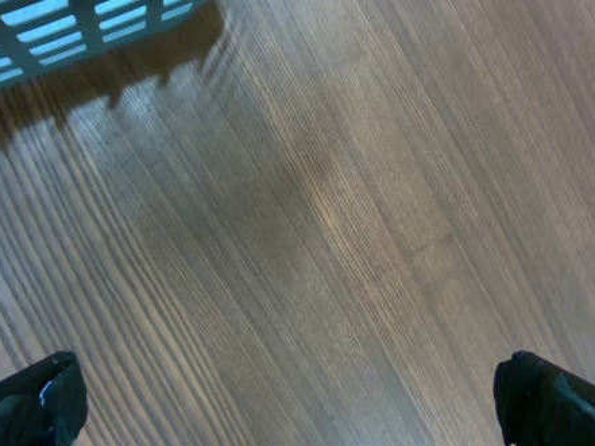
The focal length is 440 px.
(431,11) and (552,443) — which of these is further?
(431,11)

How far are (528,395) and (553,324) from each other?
0.383 m

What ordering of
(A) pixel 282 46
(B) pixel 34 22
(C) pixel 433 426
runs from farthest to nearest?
(C) pixel 433 426, (A) pixel 282 46, (B) pixel 34 22

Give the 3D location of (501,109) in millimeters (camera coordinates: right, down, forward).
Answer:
(187, -104, 399)

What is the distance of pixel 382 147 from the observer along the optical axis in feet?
1.190

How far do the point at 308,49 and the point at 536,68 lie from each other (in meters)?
0.228

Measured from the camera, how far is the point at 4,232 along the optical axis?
28.1 centimetres

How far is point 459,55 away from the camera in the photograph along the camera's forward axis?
387 millimetres

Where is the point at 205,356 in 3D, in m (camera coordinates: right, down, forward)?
(-0.066, 0.097, 0.317)

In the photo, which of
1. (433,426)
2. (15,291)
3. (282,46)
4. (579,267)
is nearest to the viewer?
(15,291)

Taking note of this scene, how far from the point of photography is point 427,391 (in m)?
0.369

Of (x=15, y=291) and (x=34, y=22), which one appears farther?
(x=15, y=291)

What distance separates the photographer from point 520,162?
0.404 meters

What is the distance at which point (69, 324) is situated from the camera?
291 millimetres

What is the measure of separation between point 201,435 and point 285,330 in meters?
0.096

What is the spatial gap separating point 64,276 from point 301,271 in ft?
0.546

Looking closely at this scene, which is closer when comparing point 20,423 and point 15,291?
point 20,423

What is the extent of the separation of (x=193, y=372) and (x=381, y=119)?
0.809 feet

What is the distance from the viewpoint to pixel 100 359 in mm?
296

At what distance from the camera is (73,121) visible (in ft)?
0.966

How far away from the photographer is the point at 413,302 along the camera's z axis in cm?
36.8

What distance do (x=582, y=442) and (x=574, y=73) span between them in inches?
18.01

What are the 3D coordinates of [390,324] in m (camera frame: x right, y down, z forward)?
(0.077, 0.083, 0.361)
